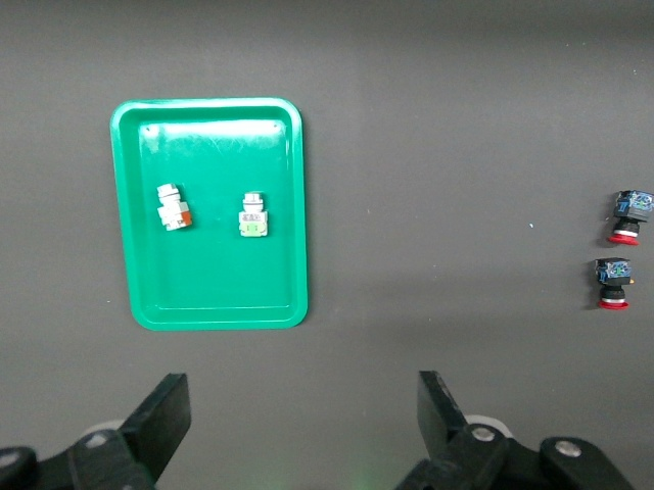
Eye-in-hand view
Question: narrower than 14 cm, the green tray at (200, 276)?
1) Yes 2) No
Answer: 2

